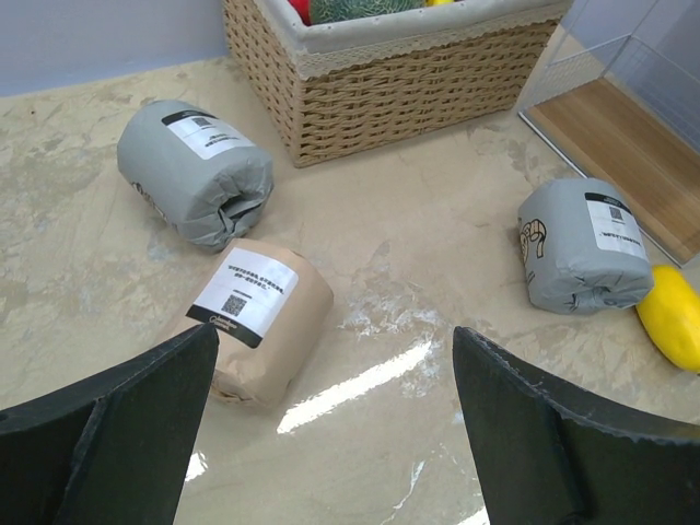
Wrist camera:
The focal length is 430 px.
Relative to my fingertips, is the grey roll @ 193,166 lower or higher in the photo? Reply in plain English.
The grey roll @ 193,166 is higher in the photo.

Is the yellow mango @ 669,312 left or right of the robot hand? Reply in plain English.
The yellow mango @ 669,312 lies to the gripper's right.

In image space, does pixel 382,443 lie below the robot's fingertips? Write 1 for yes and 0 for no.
1.

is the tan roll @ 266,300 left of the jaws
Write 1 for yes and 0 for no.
1

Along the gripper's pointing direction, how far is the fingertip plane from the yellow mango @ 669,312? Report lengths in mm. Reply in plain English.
Measured along the approach axis, the fingertips are short of the yellow mango @ 669,312 by 172 millimeters.

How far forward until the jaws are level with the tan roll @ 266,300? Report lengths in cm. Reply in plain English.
Along the tool axis, the tan roll @ 266,300 sits beyond the tool tip by 11.1 centimeters.

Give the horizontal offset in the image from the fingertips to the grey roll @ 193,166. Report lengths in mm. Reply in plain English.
Compared with the fingertips, the grey roll @ 193,166 sits off to the side by 134 millimeters to the left.

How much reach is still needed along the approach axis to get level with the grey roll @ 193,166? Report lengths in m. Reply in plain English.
In the gripper's forward direction, the gap from the tips to the grey roll @ 193,166 measures 0.234 meters.

